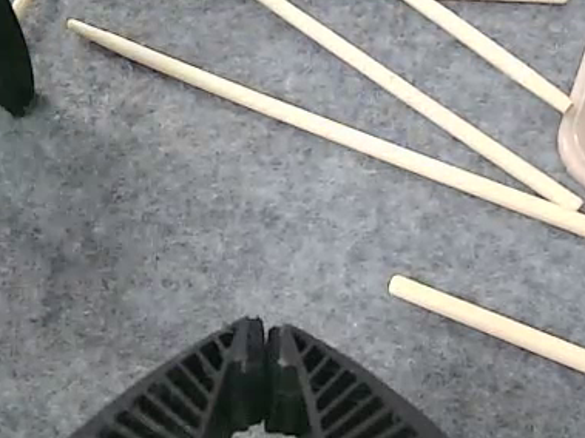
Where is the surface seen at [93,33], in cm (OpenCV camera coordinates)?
(-7.1, -6.6, 25.3)

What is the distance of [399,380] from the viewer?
176 mm

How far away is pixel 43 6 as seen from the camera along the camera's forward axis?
267 mm

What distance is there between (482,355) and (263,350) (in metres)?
0.071

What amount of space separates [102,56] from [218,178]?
7.1 cm

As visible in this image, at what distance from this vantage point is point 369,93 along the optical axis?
223 mm

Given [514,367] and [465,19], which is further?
[465,19]

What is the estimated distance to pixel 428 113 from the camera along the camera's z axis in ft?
0.702

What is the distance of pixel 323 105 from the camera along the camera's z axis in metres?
0.224

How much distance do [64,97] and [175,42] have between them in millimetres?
42

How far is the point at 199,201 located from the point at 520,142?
0.098 m

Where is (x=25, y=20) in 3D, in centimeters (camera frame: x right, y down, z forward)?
(-9.9, -7.4, 26.5)

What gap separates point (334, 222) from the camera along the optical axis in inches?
7.94

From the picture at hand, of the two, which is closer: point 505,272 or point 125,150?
point 505,272

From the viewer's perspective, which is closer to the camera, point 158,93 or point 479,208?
point 479,208

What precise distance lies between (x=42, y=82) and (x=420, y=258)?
0.481ft

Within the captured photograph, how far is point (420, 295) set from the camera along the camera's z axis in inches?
7.24

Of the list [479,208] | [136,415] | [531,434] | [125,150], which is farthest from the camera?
[125,150]

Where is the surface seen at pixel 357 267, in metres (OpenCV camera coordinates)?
(0.018, 0.014, 0.193)

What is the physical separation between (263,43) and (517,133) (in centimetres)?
9.1

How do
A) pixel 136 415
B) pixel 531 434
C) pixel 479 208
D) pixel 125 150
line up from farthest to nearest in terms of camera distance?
pixel 125 150, pixel 479 208, pixel 531 434, pixel 136 415

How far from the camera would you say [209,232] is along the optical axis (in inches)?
8.14

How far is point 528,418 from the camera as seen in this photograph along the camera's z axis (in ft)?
0.547
